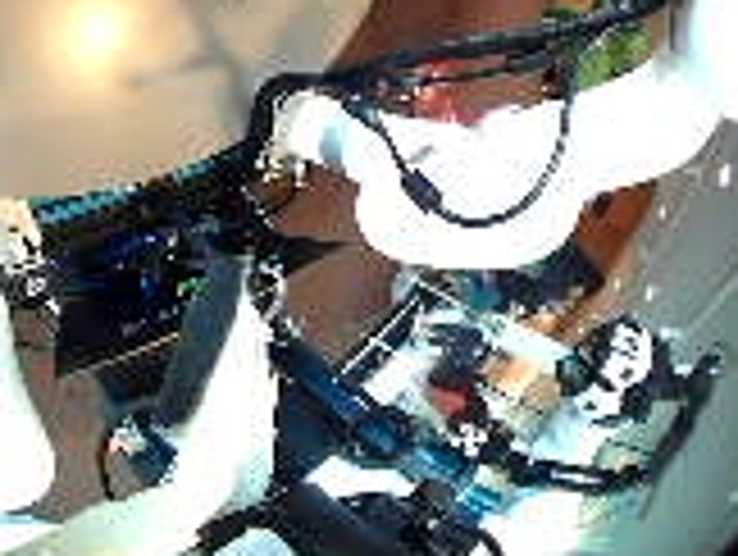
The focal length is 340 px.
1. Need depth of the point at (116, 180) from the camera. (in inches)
11.1 inches.
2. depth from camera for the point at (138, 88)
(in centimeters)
24.0 centimeters.
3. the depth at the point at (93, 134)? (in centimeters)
23.5 centimeters.
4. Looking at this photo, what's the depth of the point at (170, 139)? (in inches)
11.8 inches.
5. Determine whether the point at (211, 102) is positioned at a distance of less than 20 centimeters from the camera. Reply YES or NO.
NO.
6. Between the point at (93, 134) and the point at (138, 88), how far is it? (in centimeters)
6.3 centimeters.
